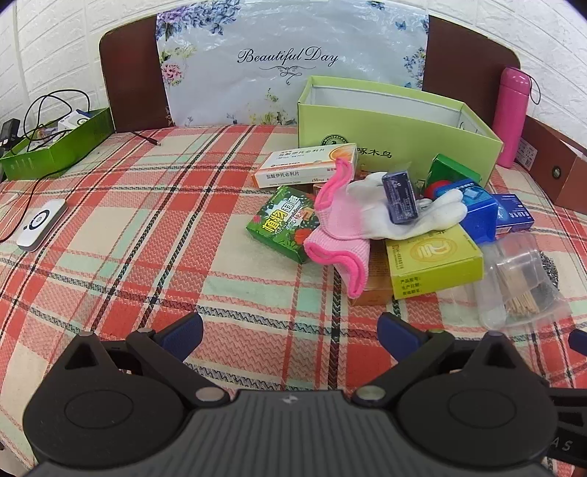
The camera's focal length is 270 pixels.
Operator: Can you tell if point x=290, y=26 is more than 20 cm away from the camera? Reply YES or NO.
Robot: YES
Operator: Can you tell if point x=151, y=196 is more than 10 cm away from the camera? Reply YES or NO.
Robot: YES
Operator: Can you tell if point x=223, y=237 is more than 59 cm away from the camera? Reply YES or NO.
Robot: NO
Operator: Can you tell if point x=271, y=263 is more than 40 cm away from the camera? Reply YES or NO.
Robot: NO
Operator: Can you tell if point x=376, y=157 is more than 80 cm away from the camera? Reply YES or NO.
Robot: NO
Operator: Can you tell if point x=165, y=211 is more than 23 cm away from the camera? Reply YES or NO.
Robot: YES
